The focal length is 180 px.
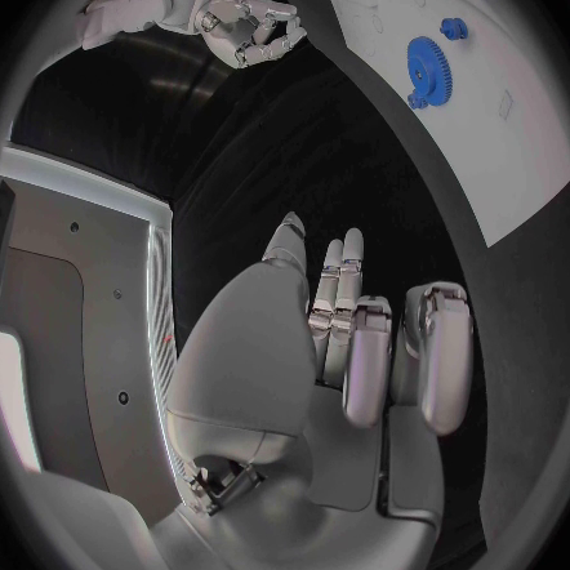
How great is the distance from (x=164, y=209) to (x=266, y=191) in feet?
4.220

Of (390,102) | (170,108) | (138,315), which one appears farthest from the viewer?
(138,315)

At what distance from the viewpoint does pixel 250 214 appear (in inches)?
29.10

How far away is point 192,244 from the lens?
1064mm

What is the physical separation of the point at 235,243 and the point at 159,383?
110.4cm

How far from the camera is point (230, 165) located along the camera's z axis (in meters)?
0.856

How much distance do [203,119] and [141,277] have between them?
102.9 cm

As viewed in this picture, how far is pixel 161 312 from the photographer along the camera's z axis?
1.169 m

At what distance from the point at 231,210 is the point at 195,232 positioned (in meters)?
0.395

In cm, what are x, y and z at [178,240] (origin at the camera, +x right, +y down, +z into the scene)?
(-85.5, -28.3, 122.9)

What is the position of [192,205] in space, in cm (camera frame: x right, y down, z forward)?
(-66.8, -45.6, 110.6)

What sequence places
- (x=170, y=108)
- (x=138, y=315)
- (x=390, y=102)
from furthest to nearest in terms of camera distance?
(x=138, y=315)
(x=170, y=108)
(x=390, y=102)

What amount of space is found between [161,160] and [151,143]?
0.160 meters

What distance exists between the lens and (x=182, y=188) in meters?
1.267

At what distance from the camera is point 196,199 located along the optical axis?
3.526 ft

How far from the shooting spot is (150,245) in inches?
47.01

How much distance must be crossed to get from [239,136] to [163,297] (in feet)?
3.616

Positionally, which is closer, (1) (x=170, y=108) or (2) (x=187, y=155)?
(1) (x=170, y=108)

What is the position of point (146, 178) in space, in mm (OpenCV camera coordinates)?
(-1151, -696, 1067)

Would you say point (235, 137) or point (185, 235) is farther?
point (185, 235)

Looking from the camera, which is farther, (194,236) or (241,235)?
(194,236)

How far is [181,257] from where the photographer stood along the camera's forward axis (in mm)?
1174

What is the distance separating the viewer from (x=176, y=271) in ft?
4.013
